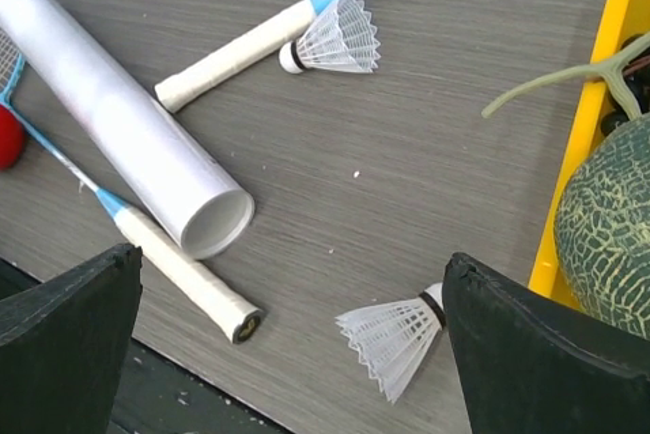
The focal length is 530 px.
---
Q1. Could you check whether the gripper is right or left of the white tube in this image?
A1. Right.

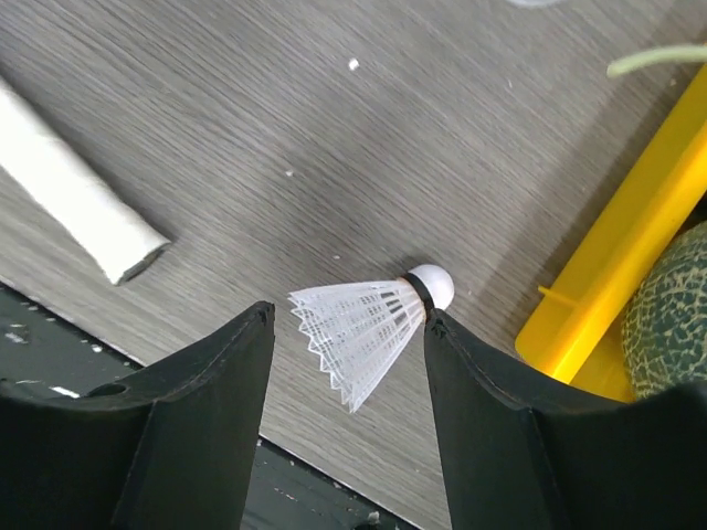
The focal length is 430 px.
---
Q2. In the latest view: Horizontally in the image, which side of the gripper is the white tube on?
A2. Left.

